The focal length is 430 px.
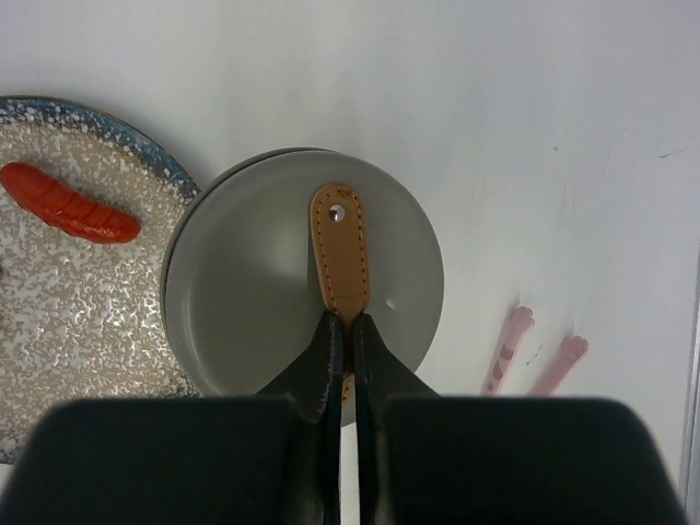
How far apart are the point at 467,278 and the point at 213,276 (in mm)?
280

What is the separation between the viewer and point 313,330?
6.09 inches

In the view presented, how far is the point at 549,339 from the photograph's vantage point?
15.76 inches

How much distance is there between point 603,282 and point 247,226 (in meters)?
0.376

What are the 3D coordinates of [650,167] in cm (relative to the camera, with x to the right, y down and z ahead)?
(27.6, -9.3, 39.5)

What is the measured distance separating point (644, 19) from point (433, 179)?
0.787ft

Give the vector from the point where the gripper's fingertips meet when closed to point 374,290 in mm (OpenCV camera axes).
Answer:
(9, -11, 6)

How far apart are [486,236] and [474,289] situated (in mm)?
48

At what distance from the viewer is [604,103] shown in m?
0.379

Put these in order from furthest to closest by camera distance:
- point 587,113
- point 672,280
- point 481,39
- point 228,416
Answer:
point 672,280 → point 587,113 → point 481,39 → point 228,416

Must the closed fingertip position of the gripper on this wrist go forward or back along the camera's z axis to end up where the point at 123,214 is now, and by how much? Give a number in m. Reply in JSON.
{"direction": "forward", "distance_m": 0.161}

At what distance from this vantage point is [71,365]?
0.332 metres

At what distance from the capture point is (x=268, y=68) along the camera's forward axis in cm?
33.1

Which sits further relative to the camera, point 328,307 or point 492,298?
point 492,298

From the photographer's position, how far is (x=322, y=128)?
1.126 ft

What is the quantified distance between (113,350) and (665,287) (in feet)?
1.648

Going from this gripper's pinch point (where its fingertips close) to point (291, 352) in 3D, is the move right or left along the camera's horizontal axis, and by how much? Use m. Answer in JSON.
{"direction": "left", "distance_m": 0.021}

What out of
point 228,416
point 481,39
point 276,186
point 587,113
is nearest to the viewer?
point 228,416

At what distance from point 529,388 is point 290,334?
0.328m

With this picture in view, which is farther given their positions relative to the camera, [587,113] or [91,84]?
[587,113]

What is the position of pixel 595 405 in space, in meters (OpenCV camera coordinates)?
(0.020, 0.011, 0.035)

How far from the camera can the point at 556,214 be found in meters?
0.385

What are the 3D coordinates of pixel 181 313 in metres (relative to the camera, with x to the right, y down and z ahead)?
(-0.057, 0.015, 0.140)

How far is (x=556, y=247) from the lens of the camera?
15.32 inches

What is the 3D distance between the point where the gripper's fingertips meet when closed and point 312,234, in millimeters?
33

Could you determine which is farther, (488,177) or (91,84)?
(488,177)

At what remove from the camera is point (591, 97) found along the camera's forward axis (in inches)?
14.83
